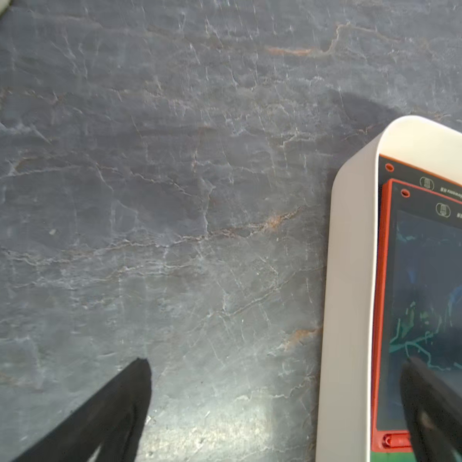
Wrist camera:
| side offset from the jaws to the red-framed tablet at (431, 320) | right 154 mm |
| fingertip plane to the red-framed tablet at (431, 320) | 120 mm |
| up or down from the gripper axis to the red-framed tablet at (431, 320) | down |
